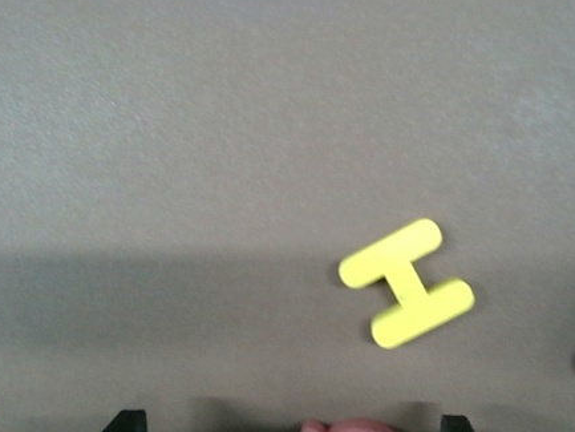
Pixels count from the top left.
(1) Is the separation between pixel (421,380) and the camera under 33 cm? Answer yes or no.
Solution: yes
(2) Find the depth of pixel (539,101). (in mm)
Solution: ~147 mm
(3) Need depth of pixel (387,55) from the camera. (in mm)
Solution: ~154 mm
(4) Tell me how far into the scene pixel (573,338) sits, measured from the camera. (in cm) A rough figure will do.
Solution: ~15 cm
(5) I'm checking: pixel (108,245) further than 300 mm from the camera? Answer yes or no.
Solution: no
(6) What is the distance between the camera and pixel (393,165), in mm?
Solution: ~154 mm
